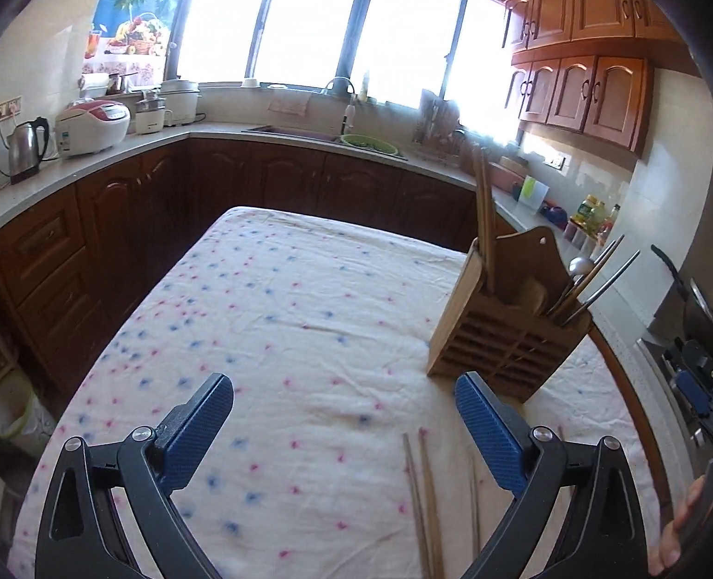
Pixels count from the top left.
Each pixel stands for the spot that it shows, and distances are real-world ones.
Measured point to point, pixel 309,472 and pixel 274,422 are 53mm apart.
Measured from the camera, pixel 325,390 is 254mm away.
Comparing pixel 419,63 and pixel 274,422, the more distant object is pixel 419,63.
